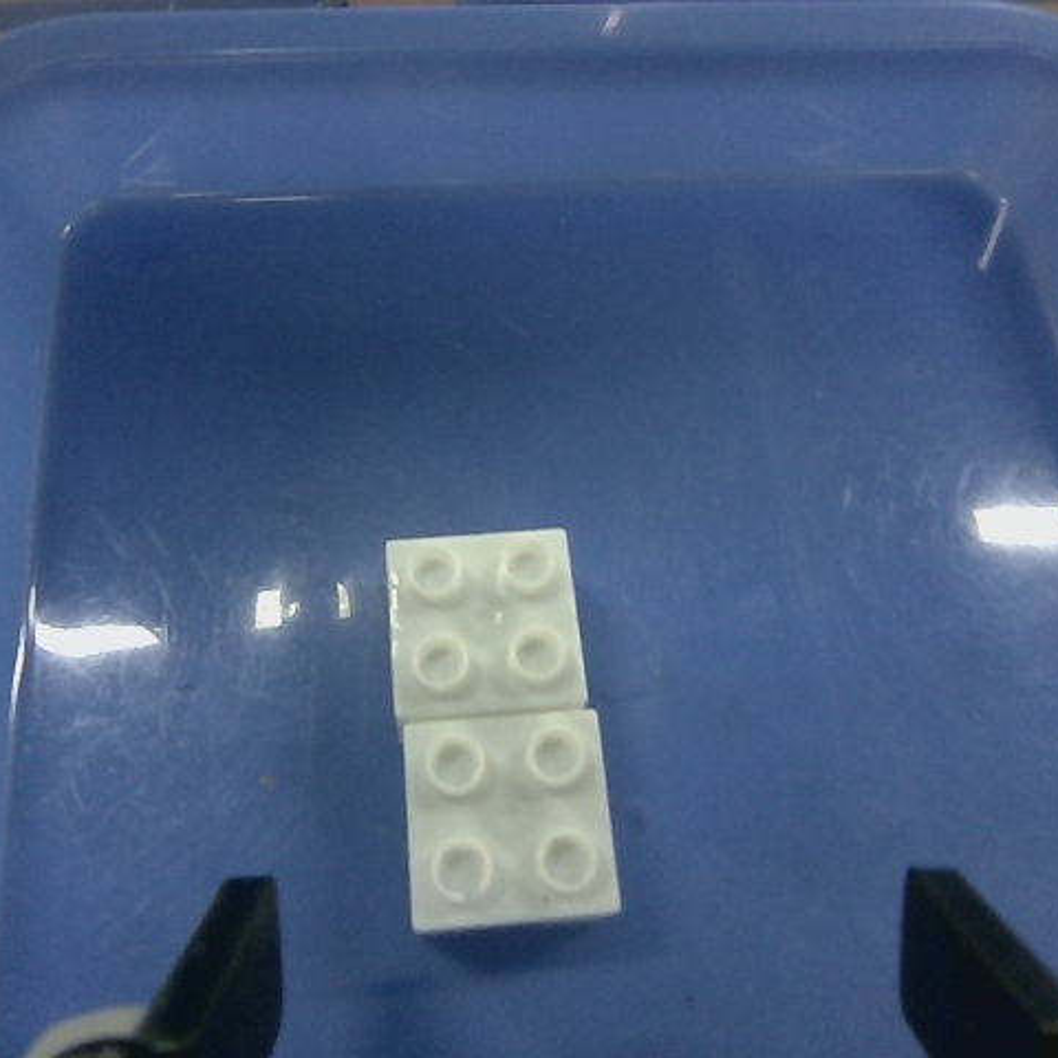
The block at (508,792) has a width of 0.03 m.
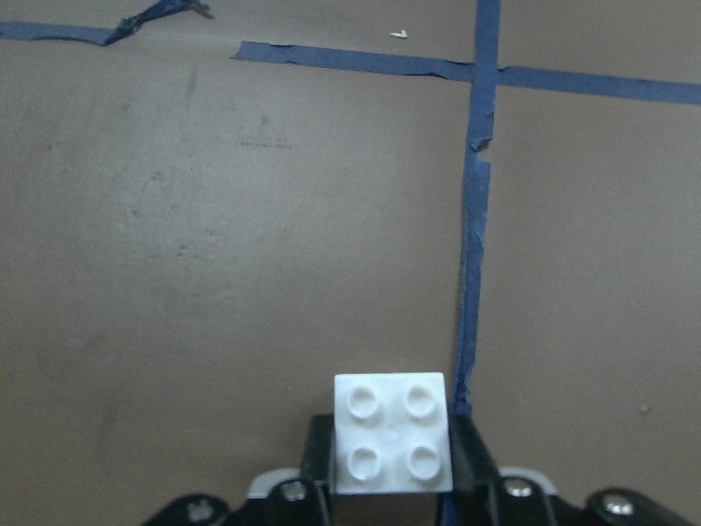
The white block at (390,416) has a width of 0.03 m.
